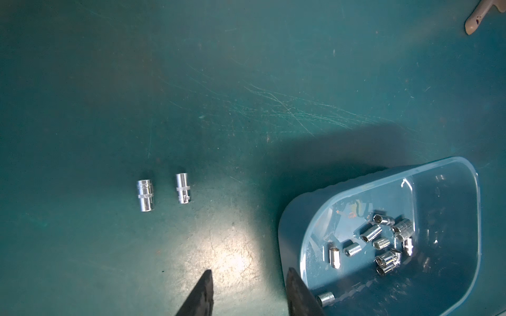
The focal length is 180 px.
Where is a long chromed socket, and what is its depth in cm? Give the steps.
Pixel: (145, 186)
Opposite edges: (144, 180), (147, 211)
Apparent size = sqrt((147 - 144)^2 + (211 - 180)^2) = 31 px
Actual size: about 2.5 cm
Depth = focal length * actual size / apparent size = 180 * 2.5 / 31 = 14.5 cm
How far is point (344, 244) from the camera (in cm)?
22.7
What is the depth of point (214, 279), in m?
0.178
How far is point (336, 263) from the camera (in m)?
0.214
